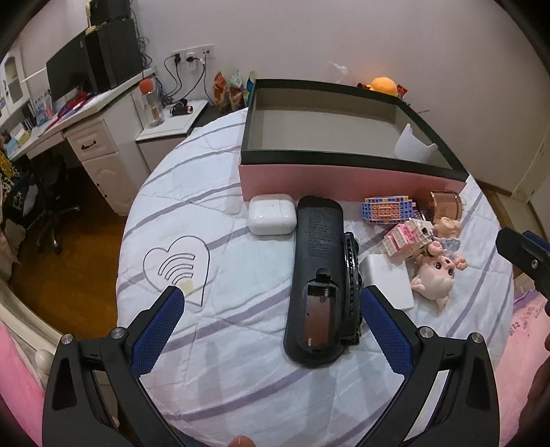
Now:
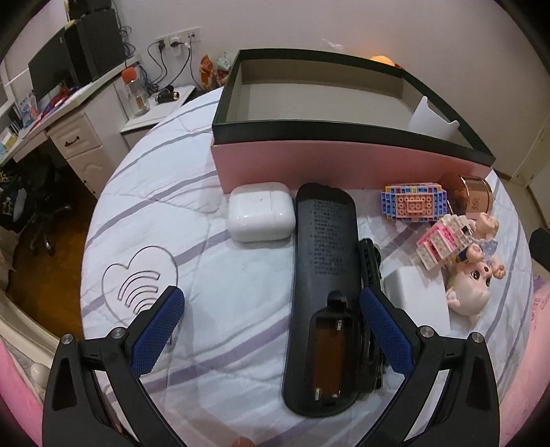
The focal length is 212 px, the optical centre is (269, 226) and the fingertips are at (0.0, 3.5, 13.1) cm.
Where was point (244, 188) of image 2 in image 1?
[260, 197]
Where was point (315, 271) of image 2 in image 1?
[308, 255]
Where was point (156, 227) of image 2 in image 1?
[191, 222]
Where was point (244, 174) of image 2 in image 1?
[261, 187]
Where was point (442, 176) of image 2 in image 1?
[416, 190]
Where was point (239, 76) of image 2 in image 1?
[255, 102]
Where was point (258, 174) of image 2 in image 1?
[271, 187]
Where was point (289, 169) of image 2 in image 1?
[294, 185]
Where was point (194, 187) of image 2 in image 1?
[221, 195]
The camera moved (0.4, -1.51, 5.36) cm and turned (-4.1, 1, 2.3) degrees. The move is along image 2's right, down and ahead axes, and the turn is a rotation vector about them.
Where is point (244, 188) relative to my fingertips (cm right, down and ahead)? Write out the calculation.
Match in image 1: (260, 197)
Lens distortion: small
Without the rotation = (260, 197) rotated by (4.1, -1, -2.3) degrees = (255, 182)
Shift in x = 255 - 244 = 11 px
Pixels from centre = 255 - 269 = -14 px
Depth = (focal length * move right - pixels from centre * move ahead) / shift = (212 * 0.4 - (-14) * 5.36) / 11 = (84.8 - (-75.04)) / 11 = 159.84 / 11 = 14.5 cm
Right of the camera = (x - centre x) * depth / focal length = (244 - 269) * 14.5 / 212 = -1.7 cm
Down from the camera = (y - centre y) * depth / focal length = (188 - 226) * 14.5 / 212 = -2.6 cm
From the fingertips = (right, down, depth) - fingertips = (-1.7, -2.6, 14.5) - (0.0, 3.5, 13.1) = (-1.7, -6.1, 1.4) cm
Between the fingers? no
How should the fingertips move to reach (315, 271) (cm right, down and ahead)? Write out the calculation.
Match in image 1: (308, 255)
Lens distortion: small
Without the rotation = (308, 255) rotated by (4.1, -1, -2.3) degrees = (305, 238)
Shift in y = 238 - 271 = -33 px
Pixels from centre = 238 - 226 = 12 px
Depth = (focal length * move down - pixels from centre * move ahead) / shift = (212 * (-1.51) - 12 * 5.36) / (-33) = (-320.12 - 64.32) / (-33) = -384.44 / (-33) = 11.6 cm
Right of the camera = (x - centre x) * depth / focal length = (315 - 269) * 11.6 / 212 = 2.5 cm
Down from the camera = (y - centre y) * depth / focal length = (271 - 226) * 11.6 / 212 = 2.5 cm
From the fingertips = (right, down, depth) - fingertips = (2.5, 2.5, 11.6) - (0.0, 3.5, 13.1) = (2.5, -1.0, -1.5) cm
Between the fingers? maybe
